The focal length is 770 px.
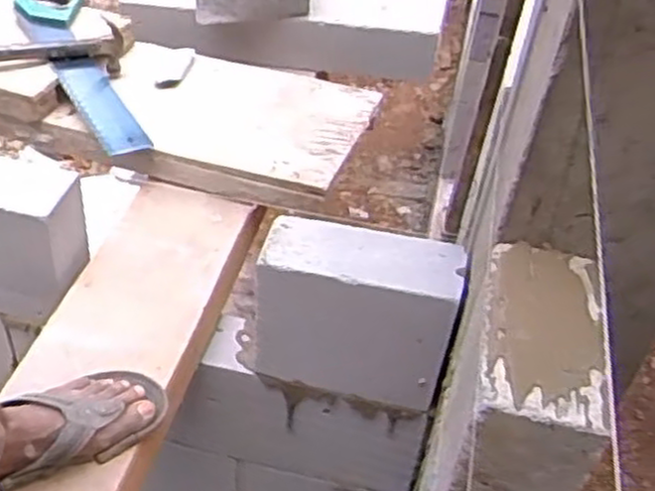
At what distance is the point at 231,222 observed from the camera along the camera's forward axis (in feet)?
3.639

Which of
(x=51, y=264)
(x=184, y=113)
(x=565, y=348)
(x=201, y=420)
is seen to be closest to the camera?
(x=565, y=348)

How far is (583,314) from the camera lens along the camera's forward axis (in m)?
0.681

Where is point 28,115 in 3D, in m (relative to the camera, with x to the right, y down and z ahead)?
(-0.463, -0.202, 1.171)

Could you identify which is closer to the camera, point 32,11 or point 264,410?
point 264,410

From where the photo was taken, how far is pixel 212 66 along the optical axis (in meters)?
1.351

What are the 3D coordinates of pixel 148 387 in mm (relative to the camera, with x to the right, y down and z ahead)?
(-200, 158, 840)

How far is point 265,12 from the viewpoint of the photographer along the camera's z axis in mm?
1343

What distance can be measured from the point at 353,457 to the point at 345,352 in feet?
0.626

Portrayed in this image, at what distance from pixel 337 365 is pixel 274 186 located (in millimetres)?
288

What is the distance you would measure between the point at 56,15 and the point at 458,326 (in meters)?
0.888

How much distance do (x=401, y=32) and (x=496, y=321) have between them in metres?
0.846

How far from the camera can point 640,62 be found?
68.9 cm

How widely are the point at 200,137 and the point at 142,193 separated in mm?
144

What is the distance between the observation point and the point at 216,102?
1287mm

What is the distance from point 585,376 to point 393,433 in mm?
441

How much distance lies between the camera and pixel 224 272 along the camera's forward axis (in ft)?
3.492

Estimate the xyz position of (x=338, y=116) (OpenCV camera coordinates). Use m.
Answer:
(0.016, -0.203, 1.238)

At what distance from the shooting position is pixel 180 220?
43.67 inches

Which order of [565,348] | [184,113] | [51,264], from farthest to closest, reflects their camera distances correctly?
1. [184,113]
2. [51,264]
3. [565,348]

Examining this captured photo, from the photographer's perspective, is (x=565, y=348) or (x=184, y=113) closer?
(x=565, y=348)

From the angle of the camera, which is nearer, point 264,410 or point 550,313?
point 550,313

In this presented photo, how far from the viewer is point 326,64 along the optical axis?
1.425 m
